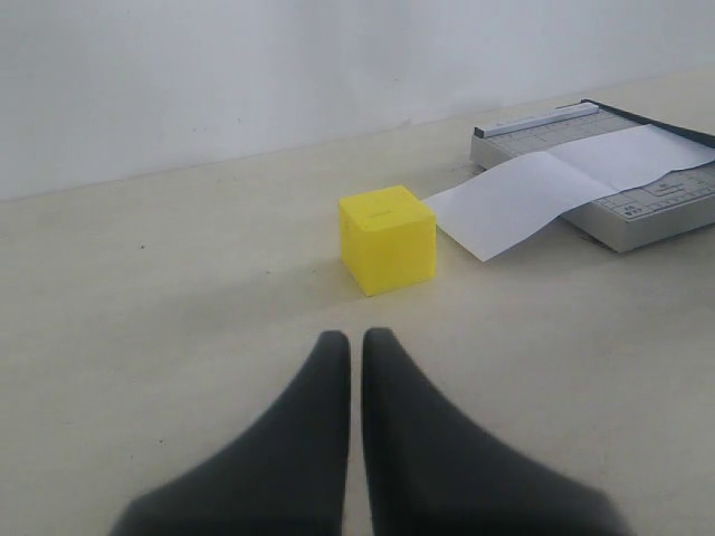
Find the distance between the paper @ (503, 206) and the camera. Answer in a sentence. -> Looking through the camera, the paper is about 48.2 centimeters away.
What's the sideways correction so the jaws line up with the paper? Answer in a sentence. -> Taken left-right from the claw, the paper is located 14.3 centimeters right.
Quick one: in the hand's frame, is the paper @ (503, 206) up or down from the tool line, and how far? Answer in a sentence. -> In the gripper's frame, the vertical correction needed to align with the paper @ (503, 206) is 6.7 centimeters down.
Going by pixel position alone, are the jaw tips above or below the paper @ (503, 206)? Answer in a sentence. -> The jaw tips appear below the paper @ (503, 206) in the image.
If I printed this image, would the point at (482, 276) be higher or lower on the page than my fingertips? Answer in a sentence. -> In the image, the point at (482, 276) appears higher than the fingertips.
